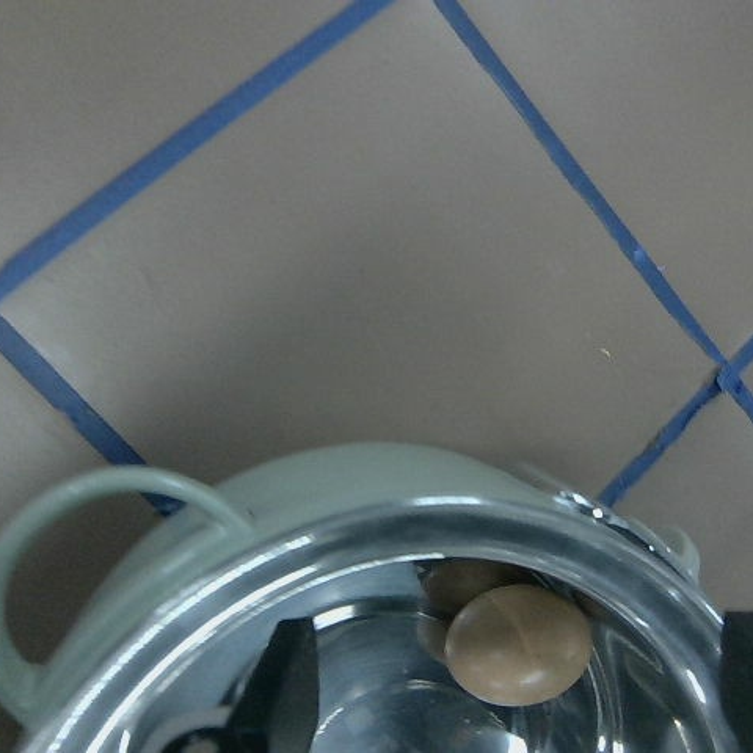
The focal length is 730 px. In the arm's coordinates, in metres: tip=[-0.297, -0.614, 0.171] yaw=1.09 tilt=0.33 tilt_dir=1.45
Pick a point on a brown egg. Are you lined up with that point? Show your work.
Brown egg: at (520, 639)
Where the gripper would land: (371, 511)
Offset right in the picture ≈ 0.041 m
Offset up in the picture ≈ -0.037 m
Picture right, in the arm's axes = (cos(yaw), sin(yaw)) = (cos(1.09), sin(1.09)) = (0.462, 0.887)
Picture up, in the arm's axes = (-sin(yaw), cos(yaw)) = (-0.887, 0.462)
Move = offset right × picture right + offset up × picture up = 0.041 × (0.462, 0.887) + (-0.037) × (-0.887, 0.462) = (0.052, 0.019) m
New position = tip + move = (-0.297, -0.614) + (0.052, 0.019) = (-0.245, -0.595) m
Length of the move = √(0.052² + 0.019²) = 0.055 m
Lined up (within 0.02 m)? 0.055 ≥ 0.02, so no
